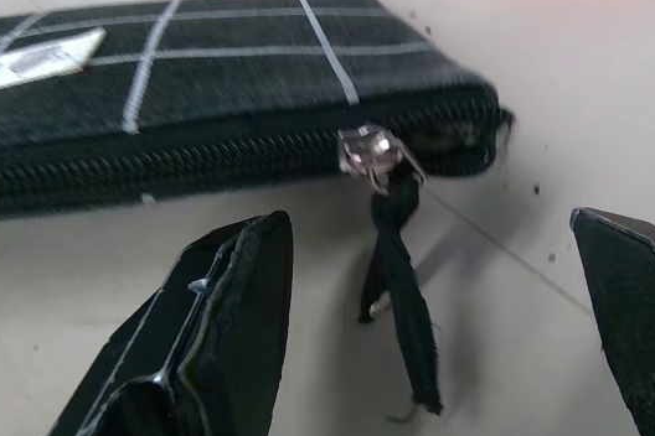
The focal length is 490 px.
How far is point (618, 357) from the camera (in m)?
0.082
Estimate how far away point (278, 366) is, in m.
0.084
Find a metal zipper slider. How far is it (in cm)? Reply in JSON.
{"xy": [377, 151], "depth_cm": 9.4}
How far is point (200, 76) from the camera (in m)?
0.104
